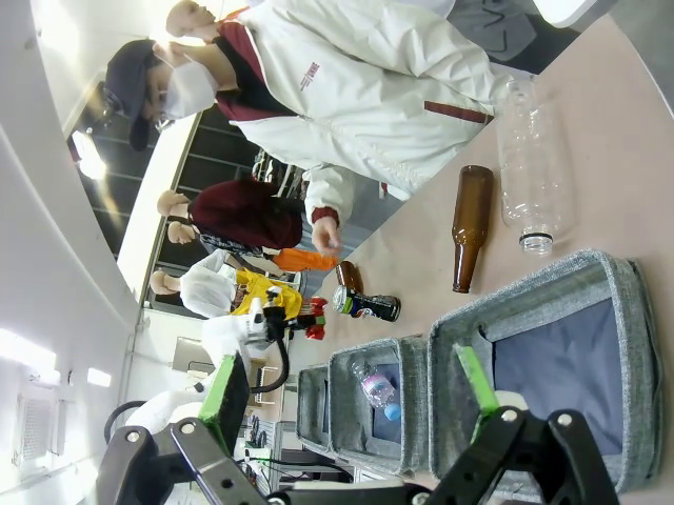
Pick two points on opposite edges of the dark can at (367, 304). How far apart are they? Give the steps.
Physical size ≈ 13.9 cm
Edge pixels: (333, 298), (399, 311)
Size in pixels = √((399 - 333)² + (311 - 298)²) = 67 px
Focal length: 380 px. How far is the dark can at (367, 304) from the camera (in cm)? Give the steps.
Depth = focal length × physical size / size in pixels = 380 × 13.9 / 67 = 78.8 cm
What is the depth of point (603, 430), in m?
0.289
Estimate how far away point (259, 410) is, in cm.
267.8
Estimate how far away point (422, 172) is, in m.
0.802
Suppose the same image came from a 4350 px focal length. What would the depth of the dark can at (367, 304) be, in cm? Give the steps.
Depth = focal length × physical size / size in pixels = 4350 × 13.9 / 67 = 902.5 cm
